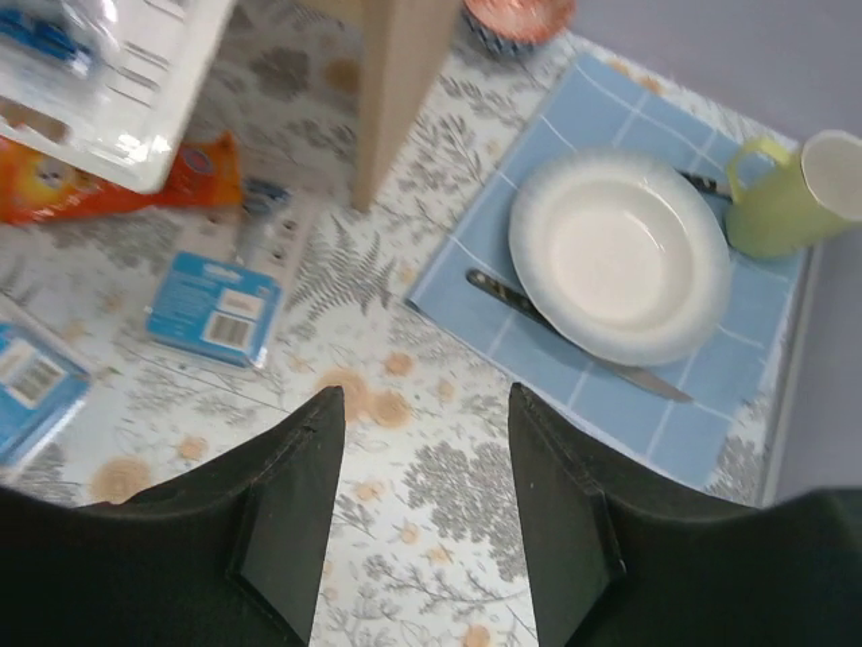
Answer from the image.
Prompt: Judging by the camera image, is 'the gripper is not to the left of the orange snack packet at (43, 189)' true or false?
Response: true

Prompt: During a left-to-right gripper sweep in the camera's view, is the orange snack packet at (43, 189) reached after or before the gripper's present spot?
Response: before

